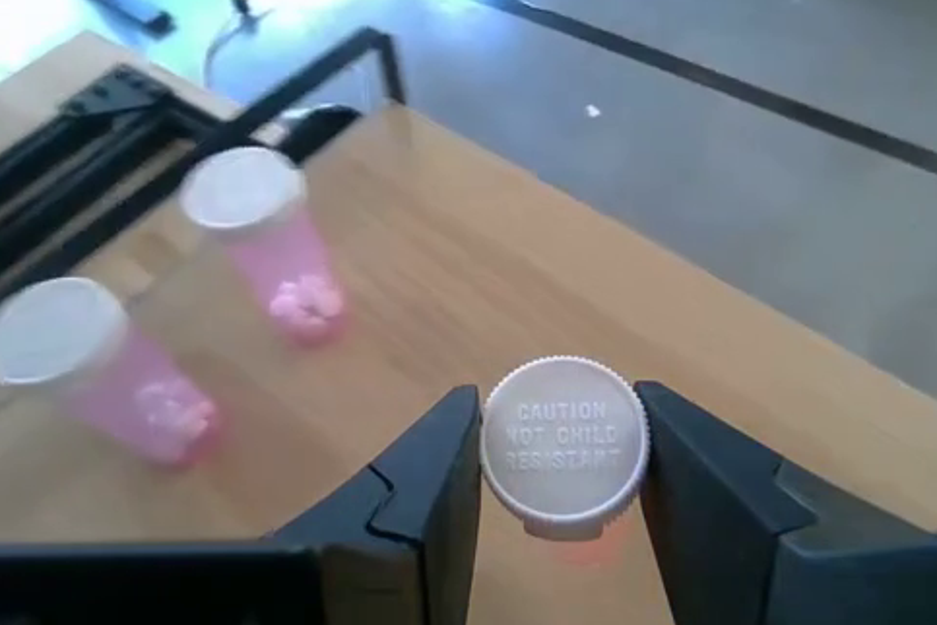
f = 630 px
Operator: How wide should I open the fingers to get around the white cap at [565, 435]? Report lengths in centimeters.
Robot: 2.5 cm.
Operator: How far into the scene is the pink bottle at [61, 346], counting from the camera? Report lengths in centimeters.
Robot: 12.9 cm.
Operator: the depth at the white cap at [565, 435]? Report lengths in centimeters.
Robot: 9.3 cm.
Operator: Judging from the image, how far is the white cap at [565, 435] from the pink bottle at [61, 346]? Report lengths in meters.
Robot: 0.107 m.
